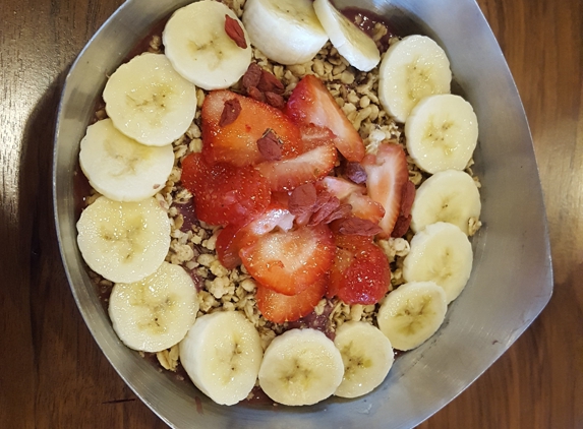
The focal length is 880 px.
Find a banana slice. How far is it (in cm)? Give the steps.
Pixel: (123, 164)
Opposite edges: (81, 145), (165, 182)
Size in pixels = √((165 - 81)² + (182 - 145)²) = 92 px
Real size ≈ 3.1 cm
Depth = focal length × real size / size in pixels = 880 × 3.1 / 92 = 29.7 cm
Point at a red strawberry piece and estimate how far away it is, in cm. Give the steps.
Pixel: (244, 130)
Opposite edges: (202, 124), (300, 138)
Size in pixels = √((300 - 202)² + (138 - 124)²) = 99 px
Real size ≈ 3.5 cm
Depth = focal length × real size / size in pixels = 880 × 3.5 / 99 = 31.1 cm
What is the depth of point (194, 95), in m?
0.306
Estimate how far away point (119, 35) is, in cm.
29.7
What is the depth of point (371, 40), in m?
0.339
